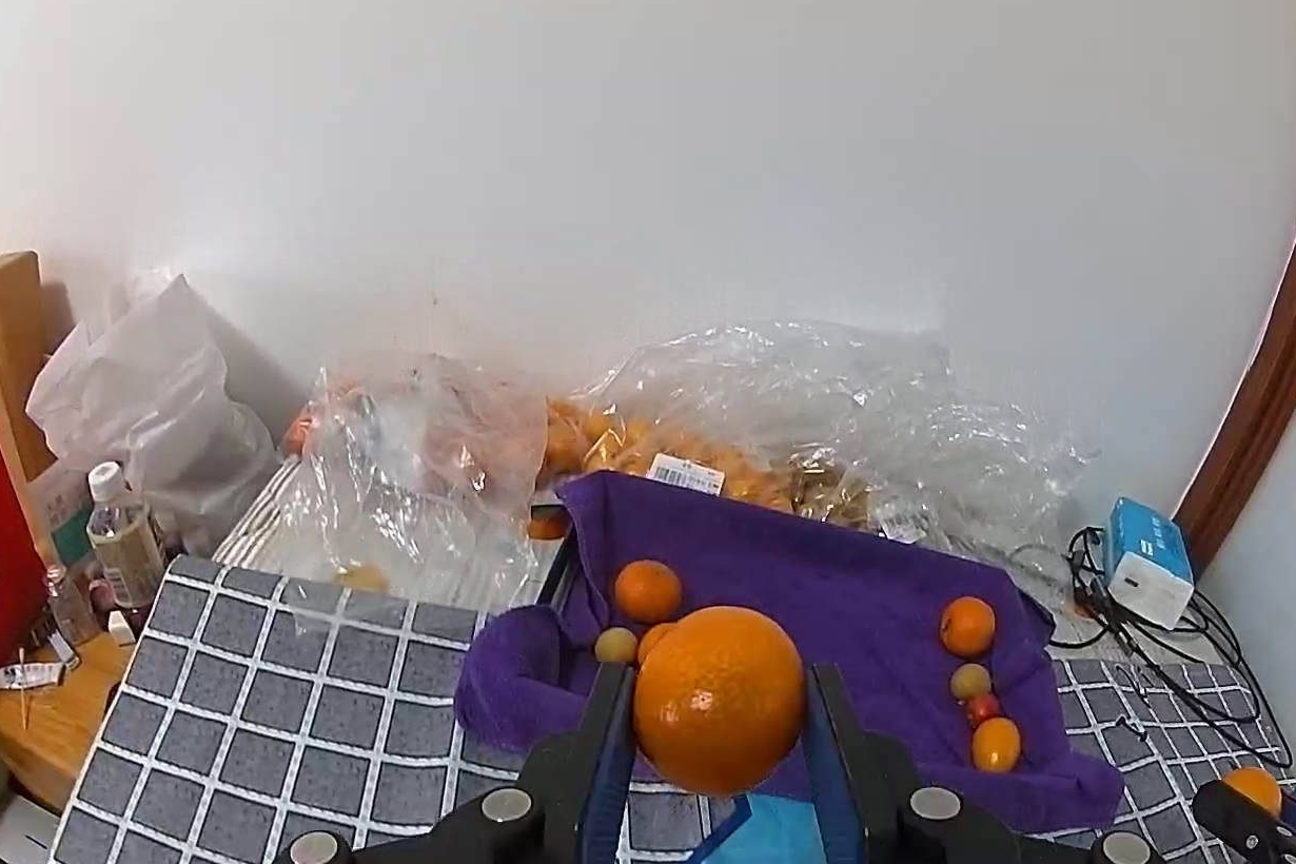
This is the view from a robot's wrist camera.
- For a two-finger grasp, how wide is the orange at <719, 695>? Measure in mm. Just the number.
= 33
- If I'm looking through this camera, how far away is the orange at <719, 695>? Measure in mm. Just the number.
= 103
